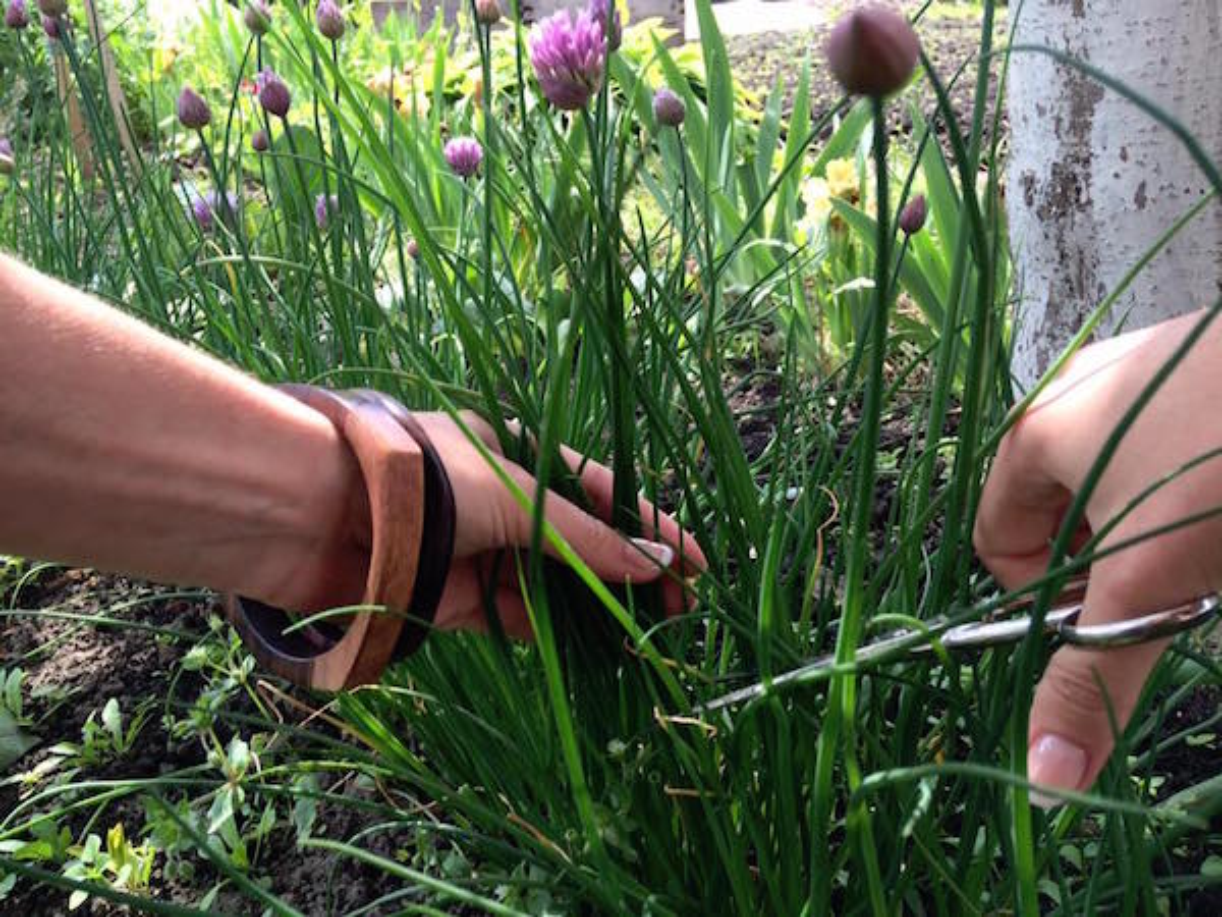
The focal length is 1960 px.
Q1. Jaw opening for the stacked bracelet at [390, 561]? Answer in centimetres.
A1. 9 cm

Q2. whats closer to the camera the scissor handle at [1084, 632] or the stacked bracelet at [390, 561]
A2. the scissor handle

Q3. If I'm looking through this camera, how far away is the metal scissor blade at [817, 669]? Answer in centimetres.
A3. 52 cm

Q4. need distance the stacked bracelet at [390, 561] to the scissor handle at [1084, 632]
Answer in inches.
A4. 8 in

